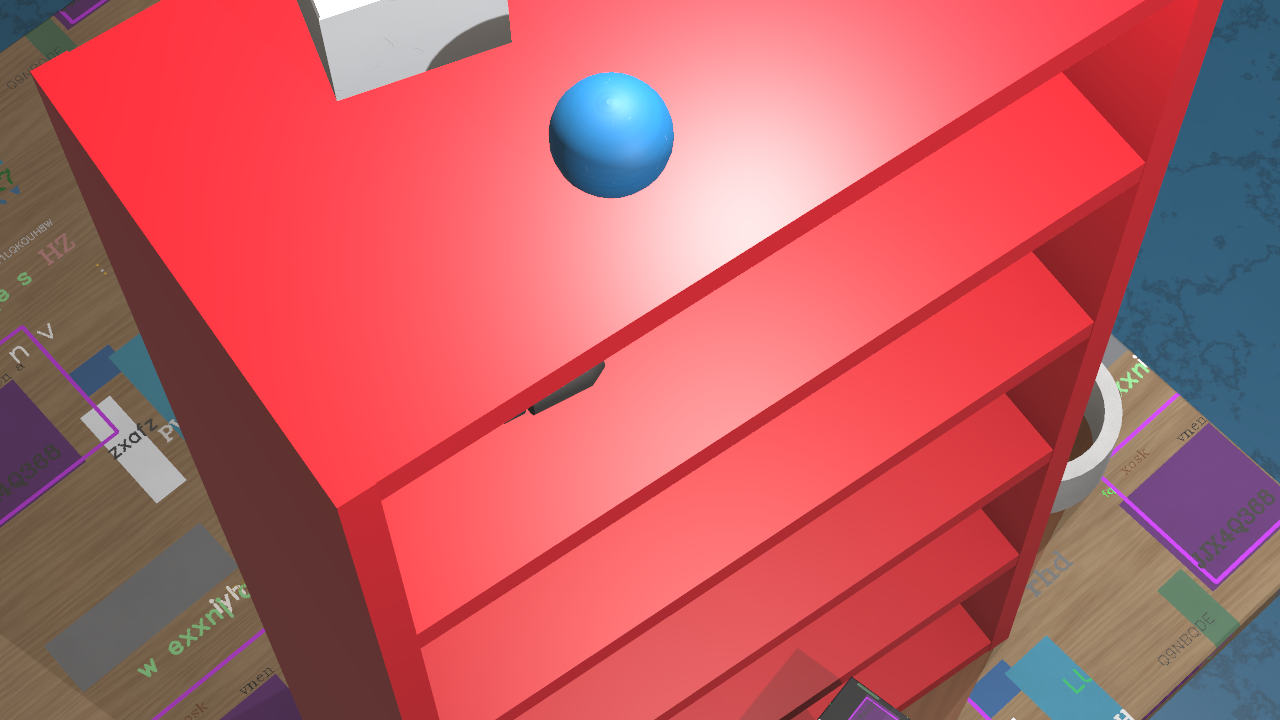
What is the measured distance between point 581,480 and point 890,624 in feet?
1.44

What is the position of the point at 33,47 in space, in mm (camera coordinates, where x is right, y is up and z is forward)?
(-397, 205, 1665)

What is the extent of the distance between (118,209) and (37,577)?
708mm

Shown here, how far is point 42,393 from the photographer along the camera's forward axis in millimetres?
1554

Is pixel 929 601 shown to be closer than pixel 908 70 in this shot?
No

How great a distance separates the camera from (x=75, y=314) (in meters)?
1.58

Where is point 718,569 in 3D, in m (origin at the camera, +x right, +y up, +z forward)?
(0.032, -0.086, 1.049)

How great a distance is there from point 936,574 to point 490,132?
22.63 inches

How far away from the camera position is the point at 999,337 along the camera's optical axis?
43.09 inches

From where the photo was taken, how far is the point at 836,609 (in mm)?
1326

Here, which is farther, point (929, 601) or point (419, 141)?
point (929, 601)

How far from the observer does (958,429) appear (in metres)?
1.22

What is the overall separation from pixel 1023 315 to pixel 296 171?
1.288 feet

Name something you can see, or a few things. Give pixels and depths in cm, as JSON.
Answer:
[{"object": "ball", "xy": [611, 135], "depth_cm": 78.6}]

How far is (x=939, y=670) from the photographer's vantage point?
4.761 feet

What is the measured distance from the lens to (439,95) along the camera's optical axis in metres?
0.84

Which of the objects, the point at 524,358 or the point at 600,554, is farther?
the point at 600,554

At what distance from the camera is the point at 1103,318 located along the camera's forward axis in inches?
43.29
